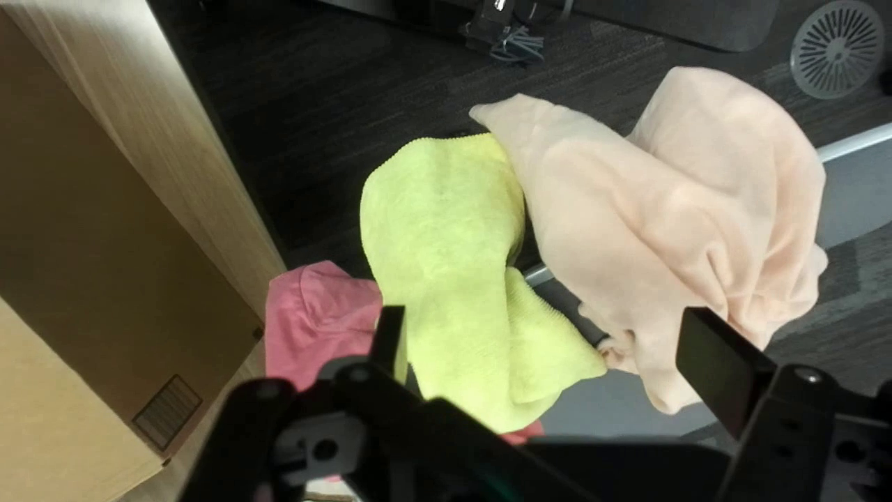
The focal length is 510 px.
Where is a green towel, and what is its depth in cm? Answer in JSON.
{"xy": [500, 353], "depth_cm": 27.5}
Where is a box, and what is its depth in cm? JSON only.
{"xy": [131, 326], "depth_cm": 47.0}
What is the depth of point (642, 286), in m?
0.253
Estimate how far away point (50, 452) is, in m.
0.417
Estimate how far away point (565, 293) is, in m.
0.305
